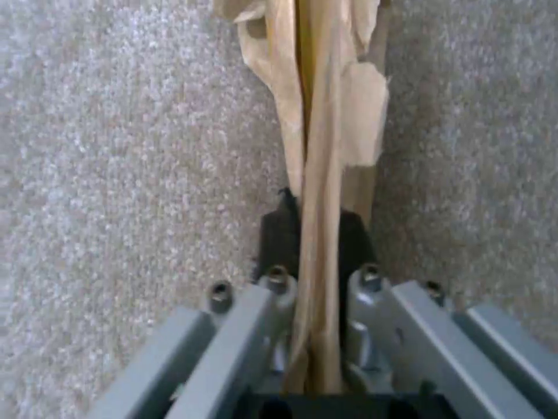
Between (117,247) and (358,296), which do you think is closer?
(358,296)

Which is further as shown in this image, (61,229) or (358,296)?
(61,229)

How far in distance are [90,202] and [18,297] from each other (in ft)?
0.15

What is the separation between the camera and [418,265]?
134mm

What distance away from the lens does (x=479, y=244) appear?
0.13 metres

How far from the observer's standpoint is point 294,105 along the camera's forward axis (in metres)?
0.11

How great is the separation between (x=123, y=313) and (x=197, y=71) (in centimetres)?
9.4

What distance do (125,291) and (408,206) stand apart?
0.14 m

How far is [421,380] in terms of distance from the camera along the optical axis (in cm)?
6.8

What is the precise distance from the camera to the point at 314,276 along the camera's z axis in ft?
0.31

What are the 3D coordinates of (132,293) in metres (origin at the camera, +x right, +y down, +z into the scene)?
(-0.069, 0.029, 0.133)

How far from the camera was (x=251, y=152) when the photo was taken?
0.448ft

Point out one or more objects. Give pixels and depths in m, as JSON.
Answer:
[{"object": "peel", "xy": [319, 145], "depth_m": 0.103}, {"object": "carpet", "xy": [116, 174], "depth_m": 0.137}]

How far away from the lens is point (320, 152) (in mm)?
103

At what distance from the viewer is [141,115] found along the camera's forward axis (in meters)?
0.14

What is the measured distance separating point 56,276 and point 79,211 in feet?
0.08

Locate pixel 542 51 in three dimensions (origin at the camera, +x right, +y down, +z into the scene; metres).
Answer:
(0.125, -0.056, 0.134)
